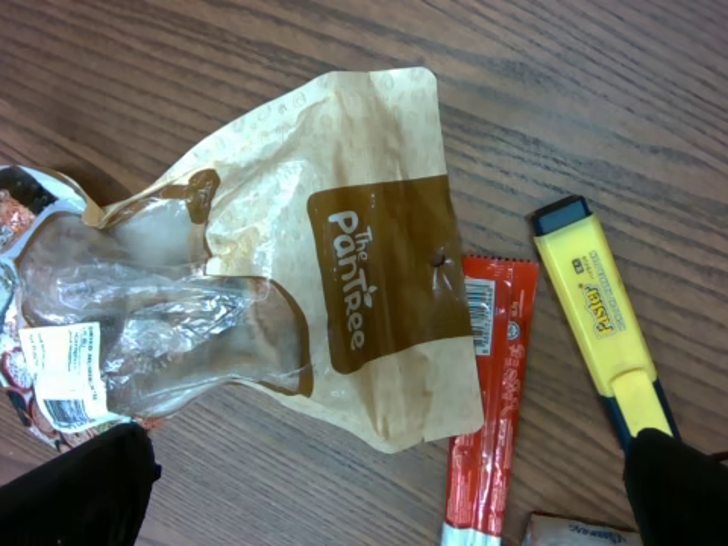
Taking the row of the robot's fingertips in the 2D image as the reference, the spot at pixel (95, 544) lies below it.
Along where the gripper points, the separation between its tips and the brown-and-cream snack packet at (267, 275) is 10.2 centimeters.
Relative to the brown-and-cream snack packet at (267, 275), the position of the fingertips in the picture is lower.
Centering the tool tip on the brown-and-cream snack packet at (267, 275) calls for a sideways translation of 5.0 centimeters to the left.
